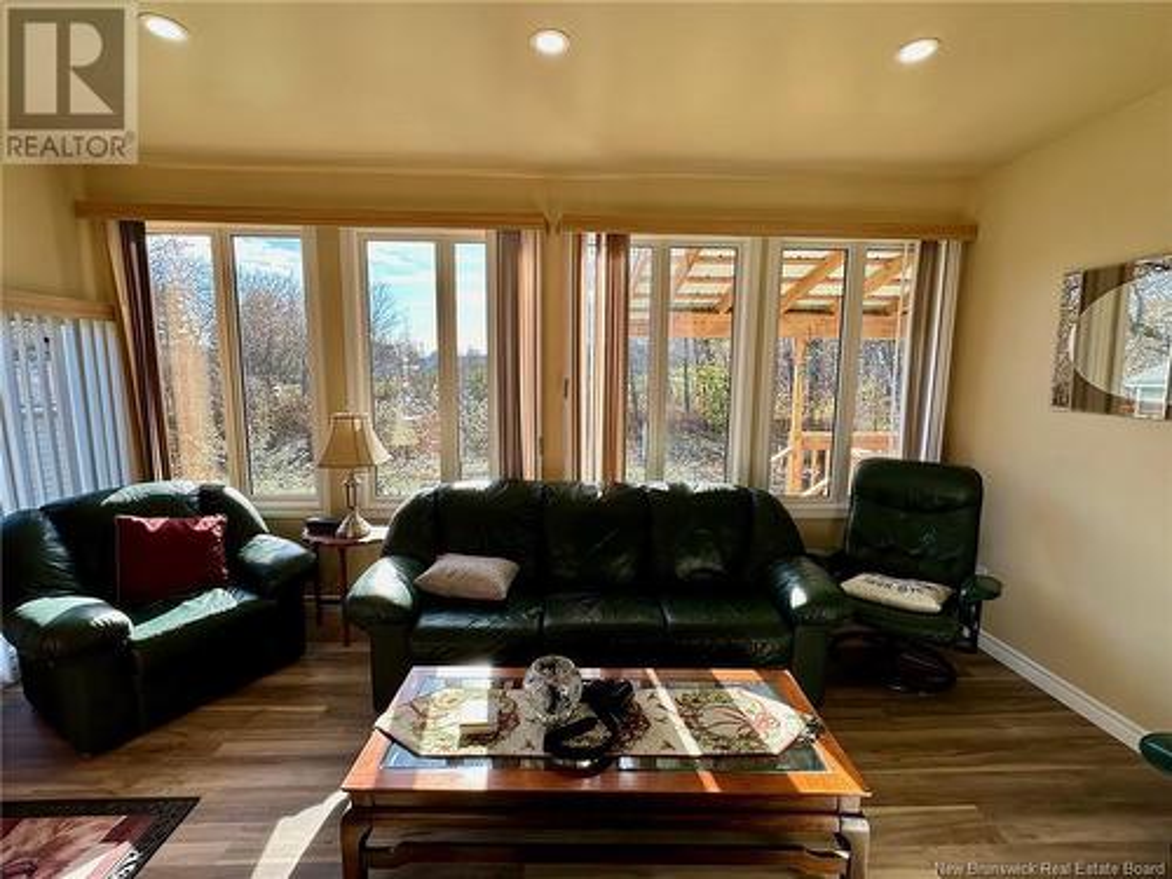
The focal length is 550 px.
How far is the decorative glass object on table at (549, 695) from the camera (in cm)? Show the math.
Endpoints: (552, 654), (552, 725)
Real size ≈ 22.6 cm
Size in the image = 725 − 654 = 71 px
Distance = focal length × real size ÷ size in the image = 550 × 22.6 ÷ 71 = 175.1 cm
